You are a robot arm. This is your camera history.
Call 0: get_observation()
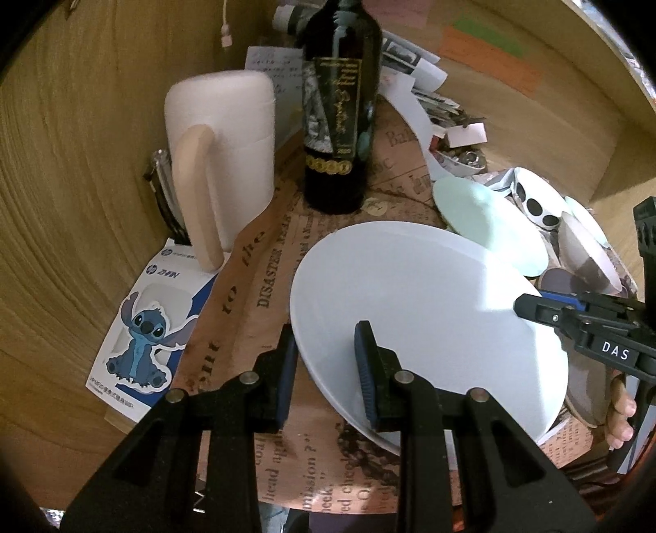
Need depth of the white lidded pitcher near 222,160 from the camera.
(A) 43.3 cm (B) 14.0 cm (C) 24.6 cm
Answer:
B
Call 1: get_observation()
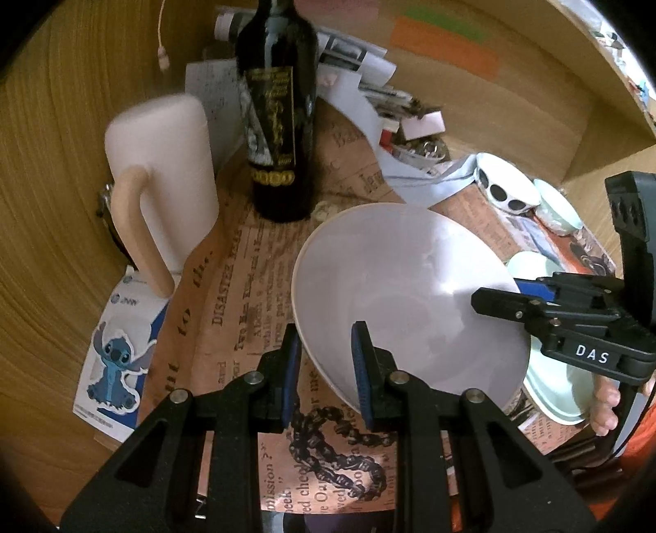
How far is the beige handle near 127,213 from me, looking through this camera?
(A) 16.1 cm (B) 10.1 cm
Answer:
B
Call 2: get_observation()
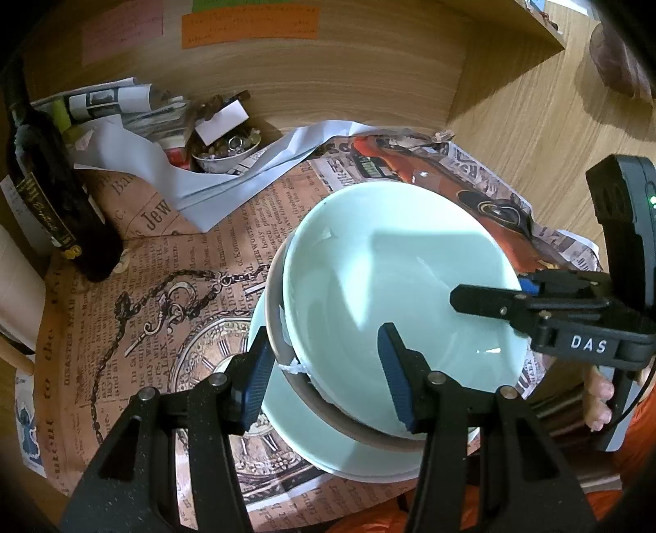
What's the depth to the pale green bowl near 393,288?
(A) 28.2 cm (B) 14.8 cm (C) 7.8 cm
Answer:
B
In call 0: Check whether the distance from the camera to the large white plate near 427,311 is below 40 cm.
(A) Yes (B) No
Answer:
A
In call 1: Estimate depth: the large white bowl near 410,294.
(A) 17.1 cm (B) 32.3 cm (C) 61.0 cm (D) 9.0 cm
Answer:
A
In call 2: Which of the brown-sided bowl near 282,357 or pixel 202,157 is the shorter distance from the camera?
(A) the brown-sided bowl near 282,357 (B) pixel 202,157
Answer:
A
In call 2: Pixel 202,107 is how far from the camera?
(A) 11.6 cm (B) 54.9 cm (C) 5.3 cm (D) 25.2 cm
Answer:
D
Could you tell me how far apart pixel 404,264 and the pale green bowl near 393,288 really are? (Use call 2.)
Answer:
1.7 cm
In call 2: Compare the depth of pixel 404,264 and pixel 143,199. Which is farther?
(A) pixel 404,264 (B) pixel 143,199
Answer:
B
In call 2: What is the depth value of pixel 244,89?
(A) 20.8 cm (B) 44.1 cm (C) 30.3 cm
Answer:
C
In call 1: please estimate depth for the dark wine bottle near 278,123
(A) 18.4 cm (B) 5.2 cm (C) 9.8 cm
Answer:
A
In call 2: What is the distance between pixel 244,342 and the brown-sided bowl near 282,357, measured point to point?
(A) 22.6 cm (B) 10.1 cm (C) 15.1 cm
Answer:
B
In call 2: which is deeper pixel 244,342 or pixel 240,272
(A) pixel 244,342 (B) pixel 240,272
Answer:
B
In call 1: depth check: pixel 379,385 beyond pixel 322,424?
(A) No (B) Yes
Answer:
A
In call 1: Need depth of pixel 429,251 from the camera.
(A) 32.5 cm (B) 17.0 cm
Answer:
B
